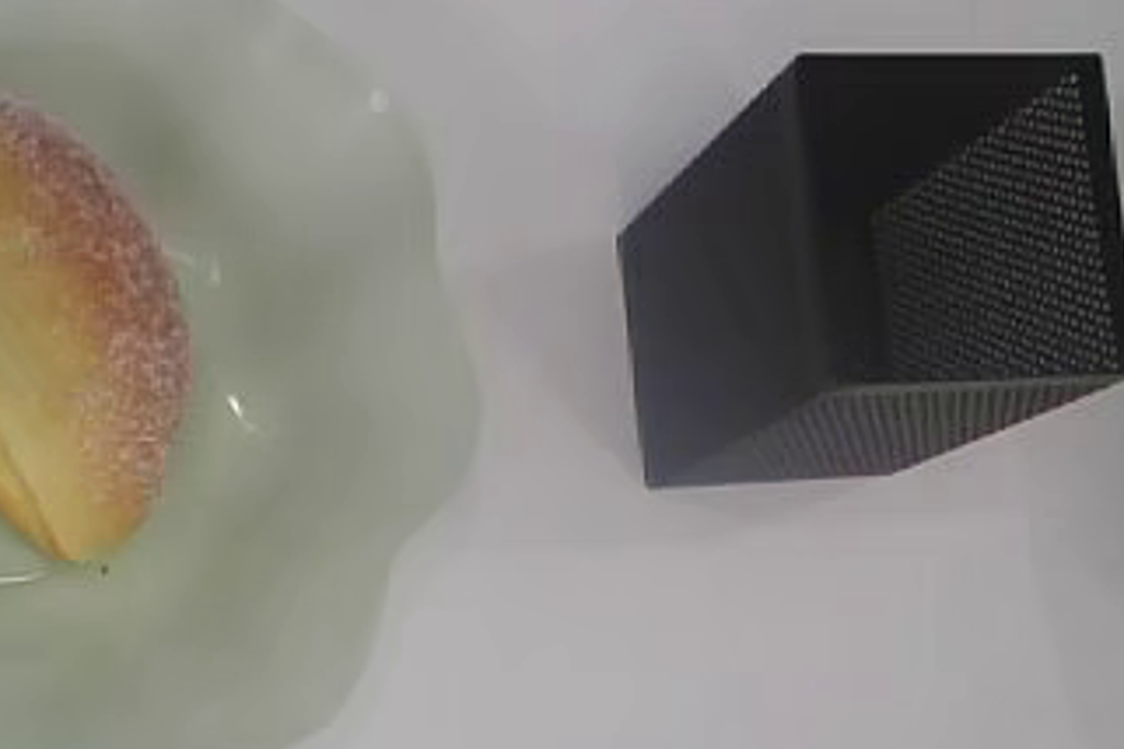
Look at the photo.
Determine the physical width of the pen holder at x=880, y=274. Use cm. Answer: 12.5 centimetres
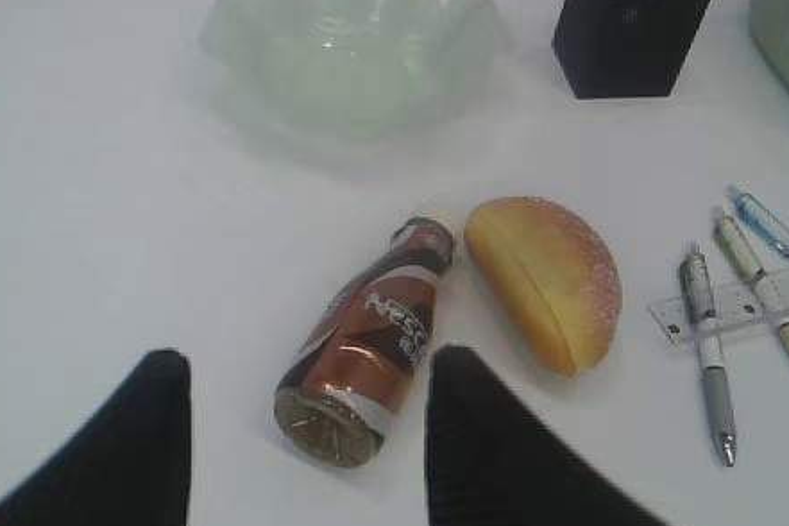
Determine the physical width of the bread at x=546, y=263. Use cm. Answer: 6.2 centimetres
